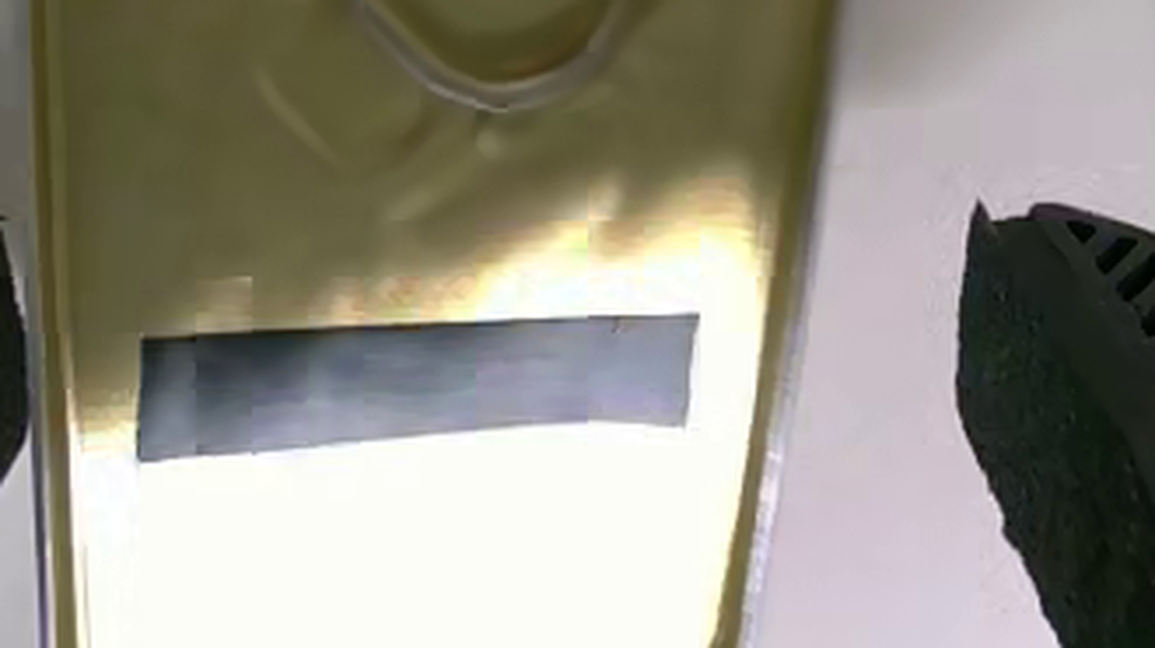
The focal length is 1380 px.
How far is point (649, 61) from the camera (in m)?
0.142
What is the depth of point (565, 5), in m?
0.134
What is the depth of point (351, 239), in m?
0.129
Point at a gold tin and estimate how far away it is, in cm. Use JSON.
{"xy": [432, 166], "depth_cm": 12.9}
